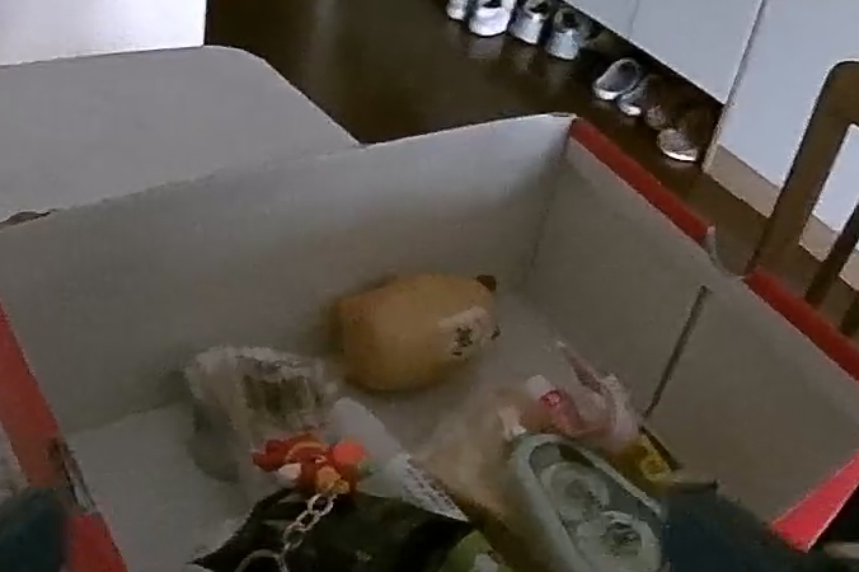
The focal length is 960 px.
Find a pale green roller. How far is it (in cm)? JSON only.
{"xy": [581, 514], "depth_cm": 32.9}
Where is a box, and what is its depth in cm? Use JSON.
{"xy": [644, 196], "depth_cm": 40.1}
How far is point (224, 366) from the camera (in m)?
0.368
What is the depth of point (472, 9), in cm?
255.3
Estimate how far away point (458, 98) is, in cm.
228.1
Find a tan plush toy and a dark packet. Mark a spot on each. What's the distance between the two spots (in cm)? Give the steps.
Tan plush toy: pixel (416, 329), depth ≈ 38.5 cm
Dark packet: pixel (365, 552), depth ≈ 26.0 cm
Difference in the image plane ≈ 5.8 cm
Depth difference = 38.5 - 26.0 = 12.5 cm
Straight-line distance = √(difference in the image plane² + depth difference²) = √(5.8² + 12.5²) = 13.8 cm
